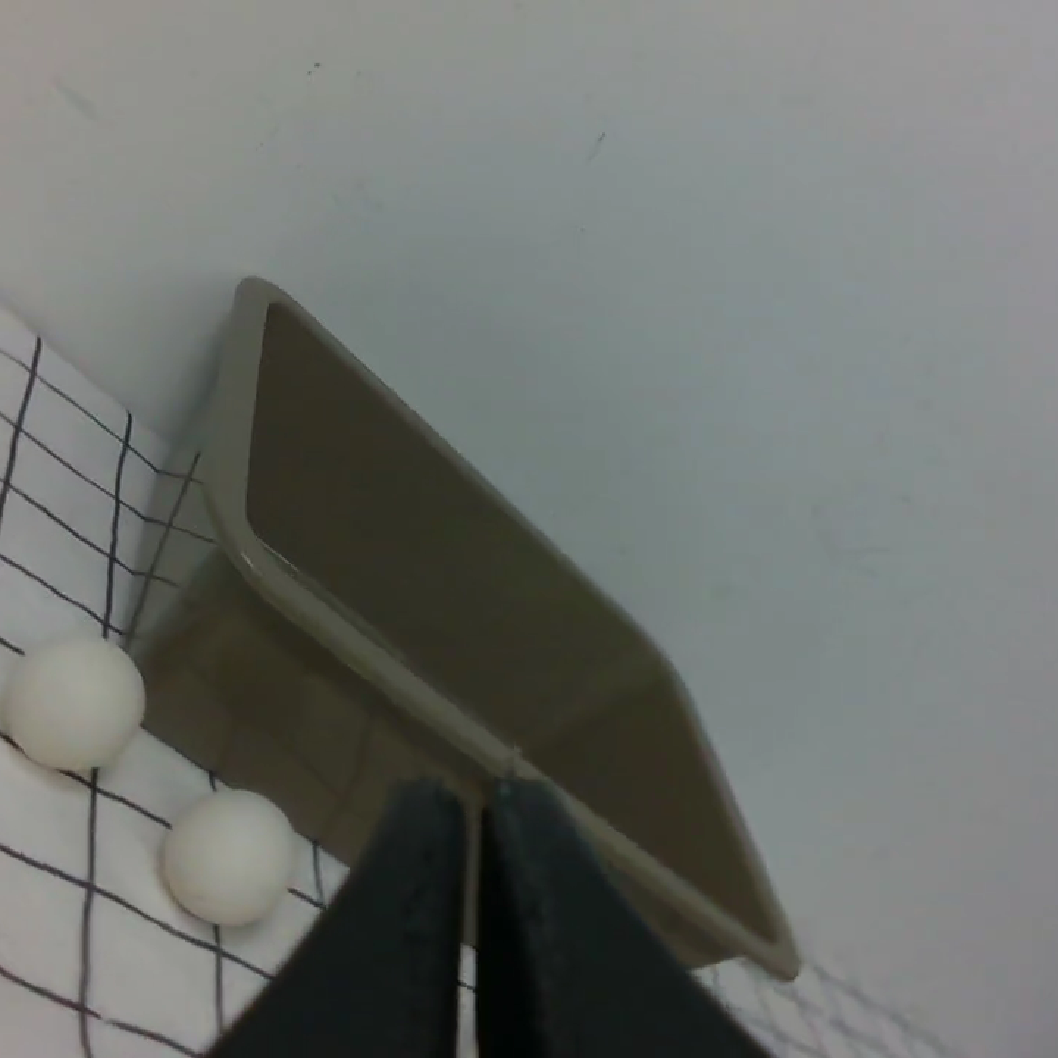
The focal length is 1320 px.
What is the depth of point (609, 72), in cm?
53.7
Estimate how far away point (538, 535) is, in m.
0.644
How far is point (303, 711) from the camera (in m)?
0.435
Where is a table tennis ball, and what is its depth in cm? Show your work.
Location: (74, 685)
Edges: (2, 703), (144, 703)
Size in pixels = 144 - 2 = 142 px
Actual size: about 4.1 cm
Distance = focal length * actual size / size in pixels = 1320 * 4.1 / 142 = 38.1 cm
